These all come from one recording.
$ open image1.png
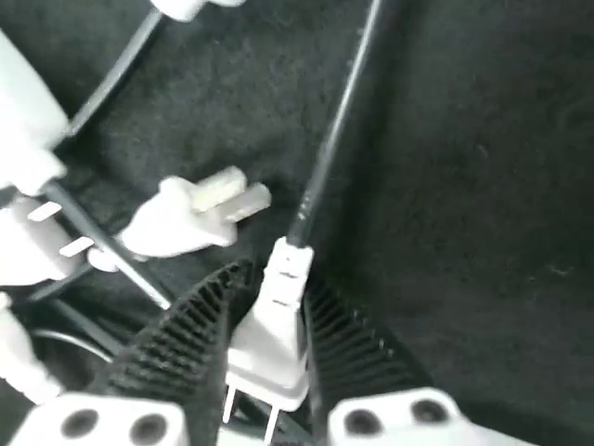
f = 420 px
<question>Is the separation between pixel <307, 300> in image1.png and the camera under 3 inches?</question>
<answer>nope</answer>
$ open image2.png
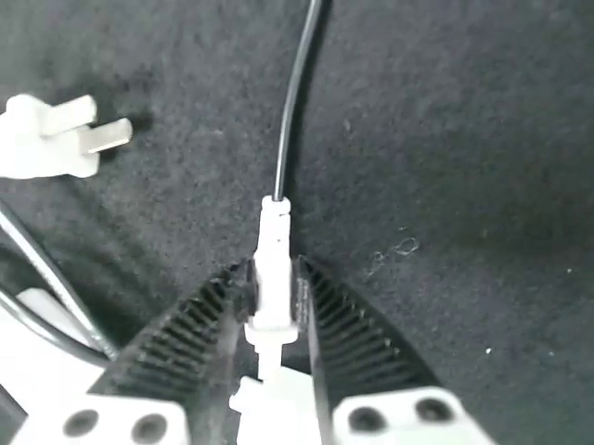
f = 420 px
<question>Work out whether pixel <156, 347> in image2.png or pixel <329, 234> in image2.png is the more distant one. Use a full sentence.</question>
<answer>For pixel <156, 347> in image2.png versus pixel <329, 234> in image2.png, the deeper object is pixel <329, 234> in image2.png.</answer>
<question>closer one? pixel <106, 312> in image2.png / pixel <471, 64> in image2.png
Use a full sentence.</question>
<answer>Pixel <106, 312> in image2.png and pixel <471, 64> in image2.png differ in depth, and the closer of them is pixel <471, 64> in image2.png.</answer>
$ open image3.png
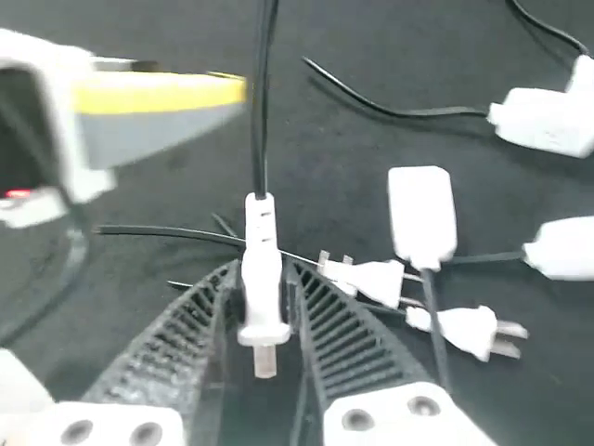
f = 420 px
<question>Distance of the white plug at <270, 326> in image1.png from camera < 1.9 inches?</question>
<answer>nope</answer>
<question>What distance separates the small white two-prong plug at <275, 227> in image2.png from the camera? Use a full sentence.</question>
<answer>The camera sees the small white two-prong plug at <275, 227> in image2.png at a depth of 4.5 inches.</answer>
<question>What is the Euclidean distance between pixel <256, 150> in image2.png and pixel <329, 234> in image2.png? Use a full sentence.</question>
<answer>As the crow flies, pixel <256, 150> in image2.png to pixel <329, 234> in image2.png is 1.2 inches.</answer>
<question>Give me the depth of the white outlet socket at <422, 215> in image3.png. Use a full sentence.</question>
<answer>The camera is separated from the white outlet socket at <422, 215> in image3.png by 8.8 inches.</answer>
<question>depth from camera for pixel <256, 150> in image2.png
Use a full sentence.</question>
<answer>The camera sees pixel <256, 150> in image2.png at a depth of 4.4 inches.</answer>
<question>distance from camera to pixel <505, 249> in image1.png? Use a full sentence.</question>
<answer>From where the picture was taken, pixel <505, 249> in image1.png is about 4.4 inches away.</answer>
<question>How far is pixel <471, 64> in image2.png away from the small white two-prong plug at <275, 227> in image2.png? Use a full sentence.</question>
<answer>The straight-line distance between pixel <471, 64> in image2.png and the small white two-prong plug at <275, 227> in image2.png is 2.5 inches.</answer>
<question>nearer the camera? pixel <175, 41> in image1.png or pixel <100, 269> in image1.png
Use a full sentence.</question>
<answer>Of pixel <175, 41> in image1.png and pixel <100, 269> in image1.png, the one in front from the camera's view is pixel <175, 41> in image1.png.</answer>
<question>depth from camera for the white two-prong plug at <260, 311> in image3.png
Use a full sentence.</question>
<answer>The white two-prong plug at <260, 311> in image3.png appears at a camera distance of 4.9 inches.</answer>
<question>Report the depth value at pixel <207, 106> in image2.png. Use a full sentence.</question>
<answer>The image puts pixel <207, 106> in image2.png at a depth of 4.2 inches.</answer>
